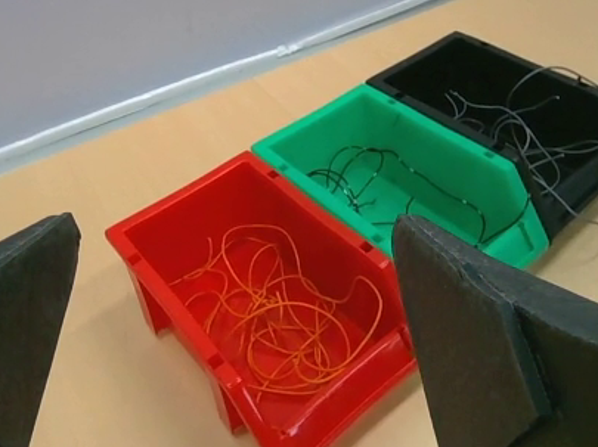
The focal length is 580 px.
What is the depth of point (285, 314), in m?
0.40
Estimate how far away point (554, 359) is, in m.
0.07
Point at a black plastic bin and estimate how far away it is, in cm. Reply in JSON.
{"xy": [566, 109], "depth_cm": 46.5}
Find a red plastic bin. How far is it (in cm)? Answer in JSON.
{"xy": [166, 241], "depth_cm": 40.7}
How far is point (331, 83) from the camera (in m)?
0.62
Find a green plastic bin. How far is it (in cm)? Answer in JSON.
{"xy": [467, 189], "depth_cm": 42.4}
